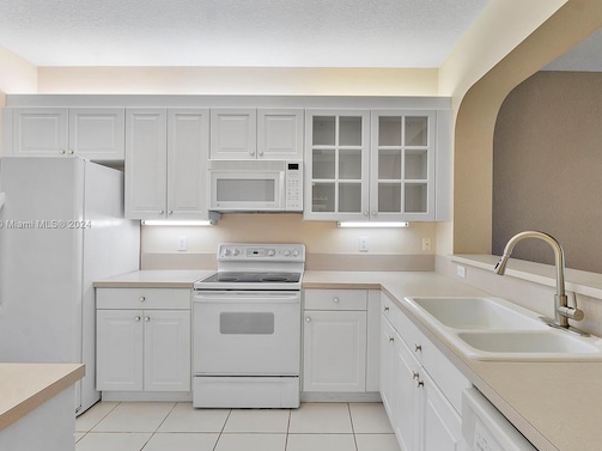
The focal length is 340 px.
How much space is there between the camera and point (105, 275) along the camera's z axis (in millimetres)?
2552

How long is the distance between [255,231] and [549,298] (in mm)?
2192

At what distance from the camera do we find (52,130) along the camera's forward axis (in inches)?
109

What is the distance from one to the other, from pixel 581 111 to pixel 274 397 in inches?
126

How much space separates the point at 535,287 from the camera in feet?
4.88

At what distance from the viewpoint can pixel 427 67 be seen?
286cm

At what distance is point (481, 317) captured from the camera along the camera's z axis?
171 centimetres

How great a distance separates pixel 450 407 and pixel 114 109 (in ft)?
9.68

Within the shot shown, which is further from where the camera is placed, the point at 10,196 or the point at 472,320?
the point at 10,196

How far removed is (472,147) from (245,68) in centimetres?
198

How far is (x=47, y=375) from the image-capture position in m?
0.87

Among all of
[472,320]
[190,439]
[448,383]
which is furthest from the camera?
[190,439]

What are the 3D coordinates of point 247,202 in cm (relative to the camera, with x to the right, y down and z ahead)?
(-40, -18, 264)

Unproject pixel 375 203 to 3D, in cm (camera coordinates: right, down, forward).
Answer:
(59, -17, 265)

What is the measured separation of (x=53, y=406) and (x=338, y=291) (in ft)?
5.73

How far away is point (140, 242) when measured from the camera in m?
3.05

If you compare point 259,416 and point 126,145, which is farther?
point 126,145

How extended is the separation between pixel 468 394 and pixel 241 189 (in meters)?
2.10

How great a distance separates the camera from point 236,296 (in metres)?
2.38

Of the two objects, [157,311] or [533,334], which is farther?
[157,311]

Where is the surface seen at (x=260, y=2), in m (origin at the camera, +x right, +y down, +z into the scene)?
(-0.24, -1.36, 2.10)

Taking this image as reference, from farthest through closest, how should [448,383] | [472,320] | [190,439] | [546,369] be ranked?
[190,439] > [472,320] > [448,383] > [546,369]

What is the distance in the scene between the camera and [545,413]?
68cm
